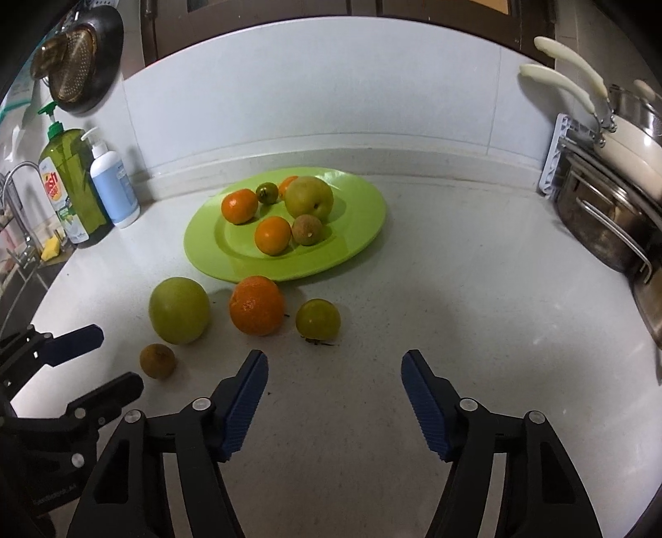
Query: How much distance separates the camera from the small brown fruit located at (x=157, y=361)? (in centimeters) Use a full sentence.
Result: The estimated depth of the small brown fruit located at (x=157, y=361) from the camera is 14.2 cm.
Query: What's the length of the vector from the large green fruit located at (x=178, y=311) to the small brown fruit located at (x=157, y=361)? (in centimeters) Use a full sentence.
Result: The actual distance between the large green fruit located at (x=178, y=311) and the small brown fruit located at (x=157, y=361) is close to 4.2 cm.
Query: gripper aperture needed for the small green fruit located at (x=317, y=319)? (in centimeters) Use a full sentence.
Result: To fit around the small green fruit located at (x=317, y=319), the fingers should spread 3.0 cm.
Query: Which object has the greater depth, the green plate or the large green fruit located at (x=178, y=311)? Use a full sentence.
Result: Comparing the large green fruit located at (x=178, y=311) and the green plate, the more distant object is the green plate.
